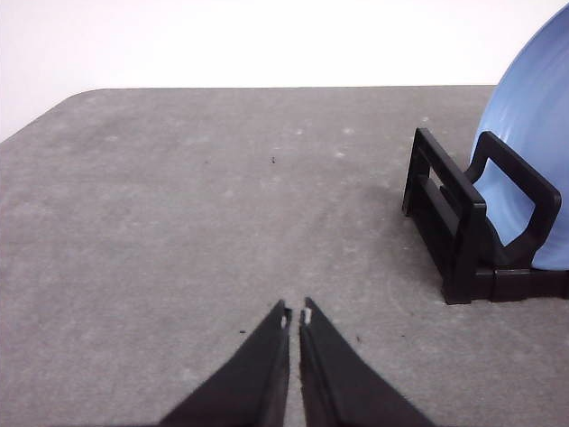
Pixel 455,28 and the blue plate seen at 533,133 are 390 mm apart.
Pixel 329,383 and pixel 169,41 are 697 mm apart.
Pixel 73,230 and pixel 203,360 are 193 mm apart.
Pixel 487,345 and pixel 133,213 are 306 mm apart.
